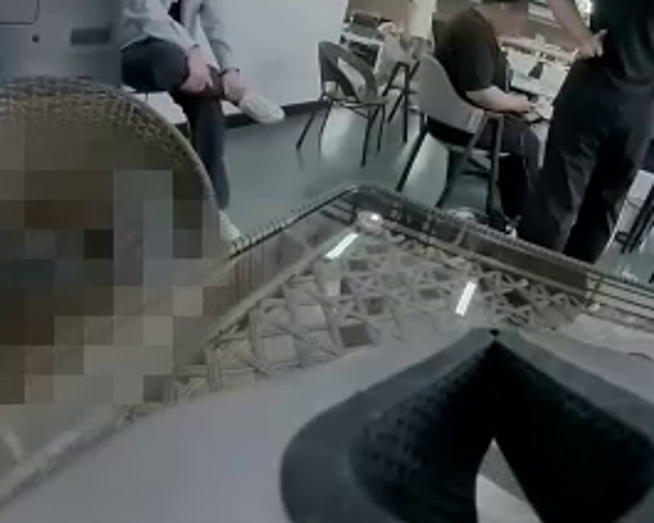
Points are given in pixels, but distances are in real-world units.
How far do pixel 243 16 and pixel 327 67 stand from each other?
0.573m

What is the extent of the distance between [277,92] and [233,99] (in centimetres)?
132.1

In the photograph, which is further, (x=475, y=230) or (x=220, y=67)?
(x=220, y=67)

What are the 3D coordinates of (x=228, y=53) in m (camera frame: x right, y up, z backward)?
(-0.419, 0.743, -1.342)

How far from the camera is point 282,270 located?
14.45 inches

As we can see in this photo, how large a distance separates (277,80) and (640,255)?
8.665 feet

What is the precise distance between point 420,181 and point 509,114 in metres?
0.821

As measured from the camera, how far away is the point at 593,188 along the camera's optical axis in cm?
97.6

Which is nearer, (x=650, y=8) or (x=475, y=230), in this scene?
(x=475, y=230)

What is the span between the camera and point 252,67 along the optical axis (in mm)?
2243

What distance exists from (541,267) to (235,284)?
32.5 centimetres

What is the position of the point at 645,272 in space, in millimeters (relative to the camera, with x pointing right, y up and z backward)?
(1640, -162, -1536)

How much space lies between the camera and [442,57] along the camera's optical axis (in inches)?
53.42

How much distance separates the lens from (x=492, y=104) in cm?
135.7

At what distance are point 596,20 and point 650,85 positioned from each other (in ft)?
0.869

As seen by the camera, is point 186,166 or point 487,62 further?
point 487,62

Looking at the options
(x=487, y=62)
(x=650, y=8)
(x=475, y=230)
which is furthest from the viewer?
(x=487, y=62)

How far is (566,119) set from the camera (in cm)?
86.7

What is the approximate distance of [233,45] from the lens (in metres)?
2.023

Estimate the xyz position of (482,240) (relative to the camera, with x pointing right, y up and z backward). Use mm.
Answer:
(183, 20, -429)

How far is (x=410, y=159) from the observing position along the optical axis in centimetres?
195.7

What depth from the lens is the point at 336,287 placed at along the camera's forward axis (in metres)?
0.362

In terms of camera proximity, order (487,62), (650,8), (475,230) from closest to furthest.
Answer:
(475,230)
(650,8)
(487,62)
